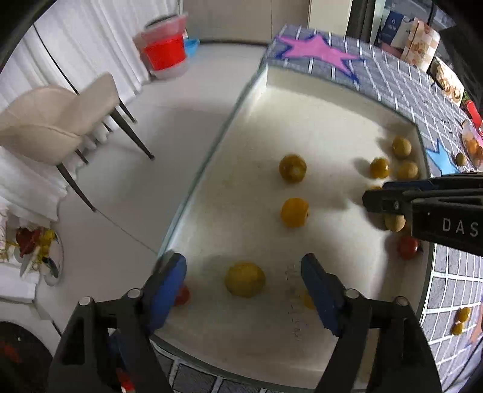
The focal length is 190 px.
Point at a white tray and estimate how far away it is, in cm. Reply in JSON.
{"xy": [265, 337], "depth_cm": 11.5}
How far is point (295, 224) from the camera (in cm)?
13.0
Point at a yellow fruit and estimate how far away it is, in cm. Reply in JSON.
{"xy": [244, 279], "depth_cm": 11.2}
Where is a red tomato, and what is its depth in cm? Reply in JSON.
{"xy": [181, 299], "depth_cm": 12.0}
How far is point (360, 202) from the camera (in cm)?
14.5
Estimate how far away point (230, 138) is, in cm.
15.6
